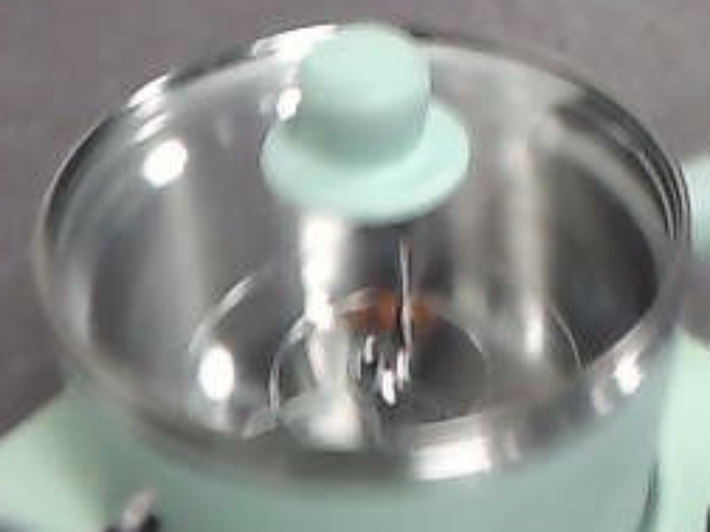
width of the mint-green knob in scene	4.2 centimetres
camera-to-mint-green knob distance	29.0 centimetres
